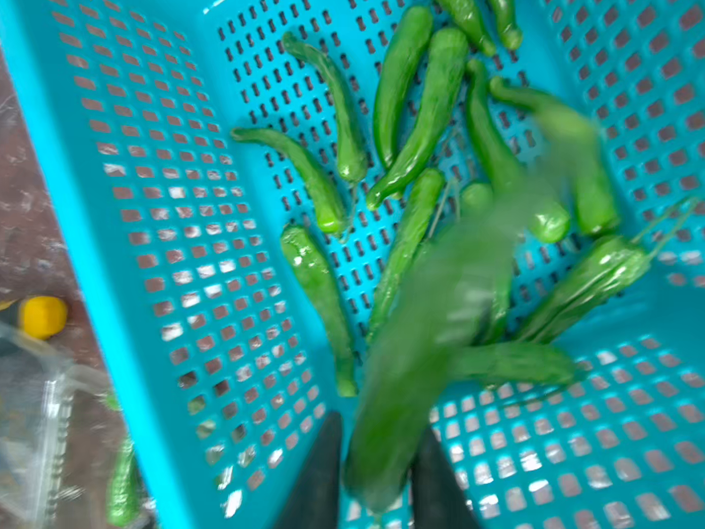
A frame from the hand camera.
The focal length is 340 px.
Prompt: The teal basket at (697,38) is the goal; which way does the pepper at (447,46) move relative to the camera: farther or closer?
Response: closer

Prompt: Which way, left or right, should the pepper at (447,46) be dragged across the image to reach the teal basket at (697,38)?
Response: right

